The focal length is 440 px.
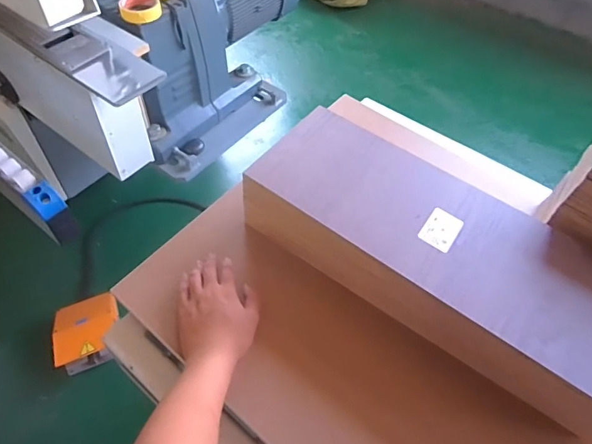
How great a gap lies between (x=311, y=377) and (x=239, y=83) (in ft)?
3.196

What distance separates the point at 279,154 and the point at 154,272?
26.1 cm

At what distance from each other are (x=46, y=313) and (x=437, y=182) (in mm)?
1414

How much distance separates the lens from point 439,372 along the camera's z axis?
605mm

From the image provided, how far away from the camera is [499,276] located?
547mm

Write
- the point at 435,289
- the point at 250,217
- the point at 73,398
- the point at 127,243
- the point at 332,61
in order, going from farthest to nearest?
1. the point at 332,61
2. the point at 127,243
3. the point at 73,398
4. the point at 250,217
5. the point at 435,289

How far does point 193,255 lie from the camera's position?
700 mm

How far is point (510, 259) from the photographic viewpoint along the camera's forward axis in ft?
1.829

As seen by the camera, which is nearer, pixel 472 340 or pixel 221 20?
pixel 472 340

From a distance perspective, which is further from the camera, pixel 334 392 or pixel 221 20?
pixel 221 20

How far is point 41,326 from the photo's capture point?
149.4 centimetres

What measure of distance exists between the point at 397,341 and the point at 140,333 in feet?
1.182

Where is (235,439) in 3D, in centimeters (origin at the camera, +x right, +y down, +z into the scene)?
(-7.6, 26.6, 58.2)

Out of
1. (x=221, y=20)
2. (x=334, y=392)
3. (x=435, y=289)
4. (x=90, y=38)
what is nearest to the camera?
(x=435, y=289)

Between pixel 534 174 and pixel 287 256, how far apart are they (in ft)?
6.123

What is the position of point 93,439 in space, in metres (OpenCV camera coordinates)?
(-0.623, 0.661, 1.436)

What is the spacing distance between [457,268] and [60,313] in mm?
1328

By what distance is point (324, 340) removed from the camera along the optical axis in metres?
0.615

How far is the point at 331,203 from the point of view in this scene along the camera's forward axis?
603 millimetres

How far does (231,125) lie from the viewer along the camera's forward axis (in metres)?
1.335

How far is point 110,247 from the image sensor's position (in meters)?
1.722

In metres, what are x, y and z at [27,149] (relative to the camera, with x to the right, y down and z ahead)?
(-0.838, -0.229, 1.350)

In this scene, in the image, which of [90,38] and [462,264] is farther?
[90,38]
